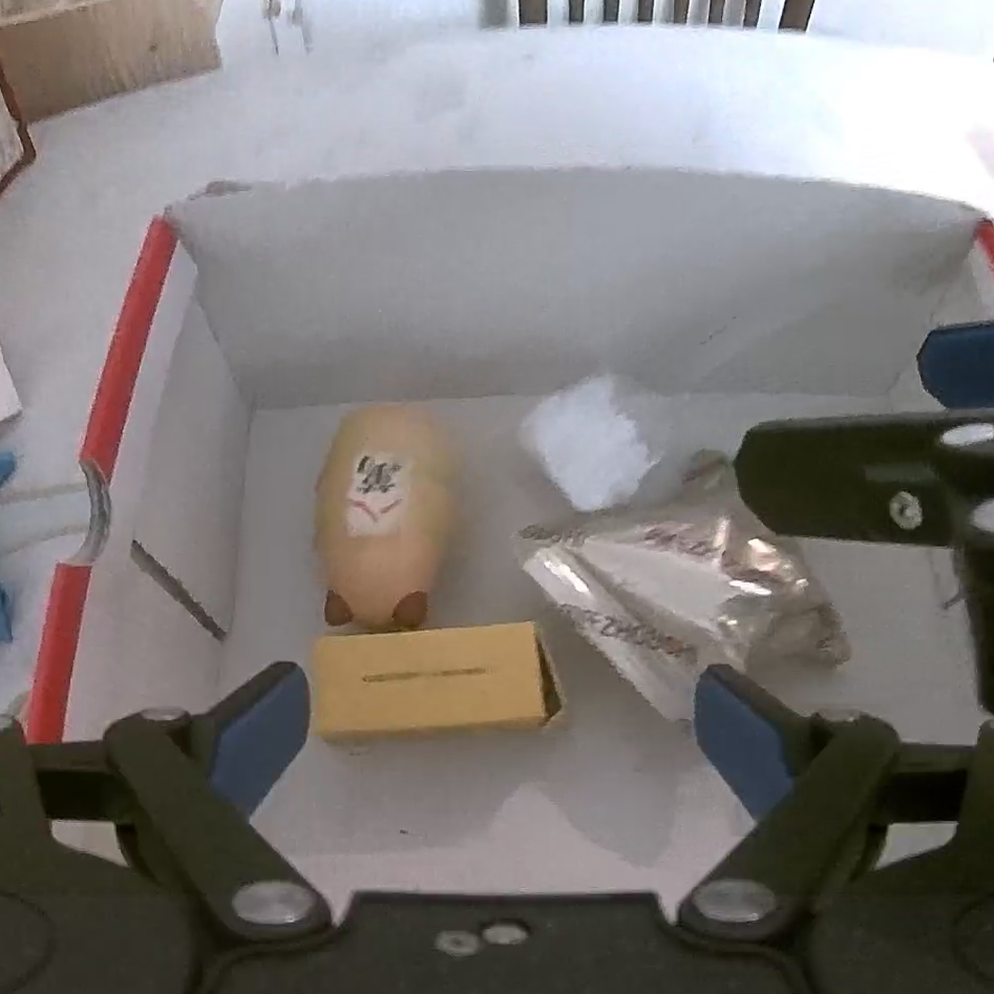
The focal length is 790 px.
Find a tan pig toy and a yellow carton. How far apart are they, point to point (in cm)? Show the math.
Tan pig toy: at (388, 504), depth ~ 21.8 cm
Yellow carton: at (436, 679), depth ~ 21.0 cm
Offset across the image ~ 5.0 cm
Depth offset = 21.8 - 21.0 = 0.8 cm
Distance = sqrt(offset across the image**2 + depth offset**2) = sqrt(5.0**2 + 0.8**2) = 5.1 cm
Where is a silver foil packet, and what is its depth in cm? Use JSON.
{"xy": [682, 588], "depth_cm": 21.4}
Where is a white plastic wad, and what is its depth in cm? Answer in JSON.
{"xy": [593, 443], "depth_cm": 24.8}
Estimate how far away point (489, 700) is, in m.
0.208
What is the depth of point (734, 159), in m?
0.363
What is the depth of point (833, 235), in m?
0.220
